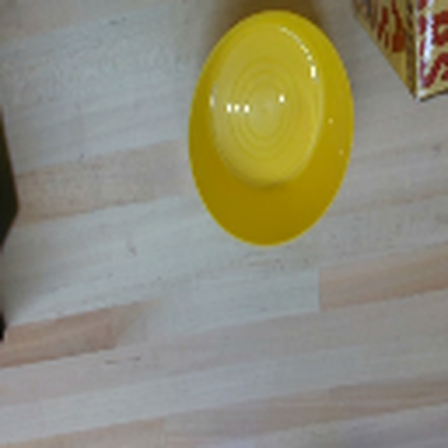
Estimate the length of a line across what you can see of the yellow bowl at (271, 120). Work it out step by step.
Physical span ≈ 12.0 cm
Edge pixels: (190, 127), (351, 127)
Span in pixels = 351 - 190 = 161 px
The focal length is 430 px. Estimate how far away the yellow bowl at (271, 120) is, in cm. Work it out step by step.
Depth = focal length × physical span / span in pixels = 430 × 12.0 / 161 = 32.0 cm
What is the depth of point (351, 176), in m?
0.363
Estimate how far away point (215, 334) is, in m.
0.420
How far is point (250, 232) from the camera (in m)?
0.338
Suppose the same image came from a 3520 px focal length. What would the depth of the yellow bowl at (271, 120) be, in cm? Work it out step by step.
Depth = focal length × physical span / span in pixels = 3520 × 12.0 / 161 = 262.4 cm
